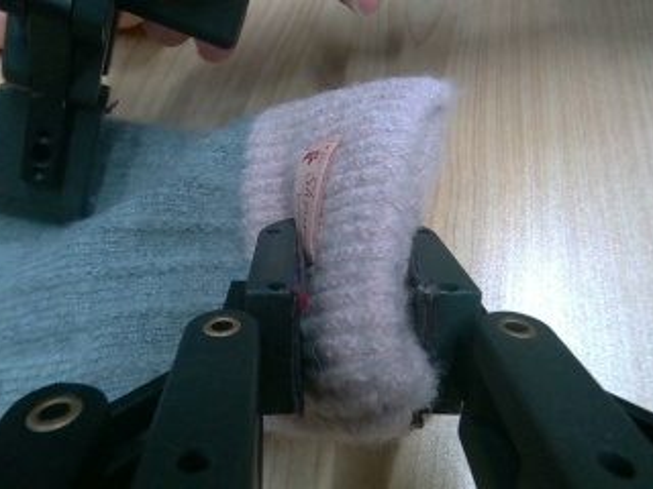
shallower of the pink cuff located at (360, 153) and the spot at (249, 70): The pink cuff located at (360, 153).
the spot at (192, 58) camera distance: 18.9 cm.
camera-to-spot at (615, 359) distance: 11.2 cm.
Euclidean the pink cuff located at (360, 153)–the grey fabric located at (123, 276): 6.8 cm.
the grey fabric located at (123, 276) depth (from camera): 11.2 cm.
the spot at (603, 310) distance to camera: 11.9 cm.
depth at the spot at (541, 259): 12.7 cm.
